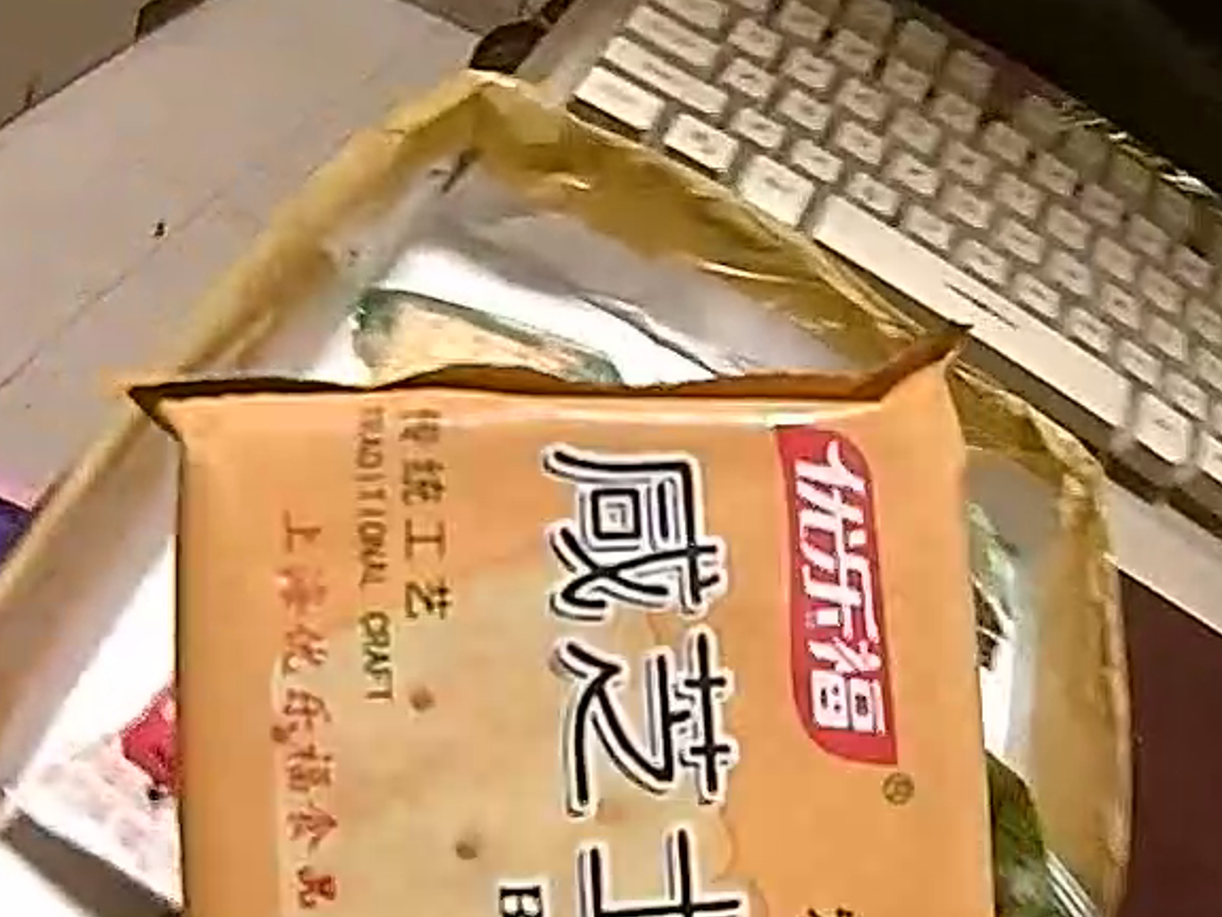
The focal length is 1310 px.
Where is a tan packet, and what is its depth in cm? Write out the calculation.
Pixel: (590, 911)
Edges: (187, 916), (990, 874)
Size in the image = sqrt((990 - 187)**2 + (916 - 874)**2) = 804 px
Real size ~ 6.2 cm
Depth = focal length * real size / size in the image = 1310 * 6.2 / 804 = 10.1 cm
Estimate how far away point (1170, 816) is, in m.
0.29
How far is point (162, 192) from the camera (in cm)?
125.5
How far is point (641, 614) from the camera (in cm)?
9.9
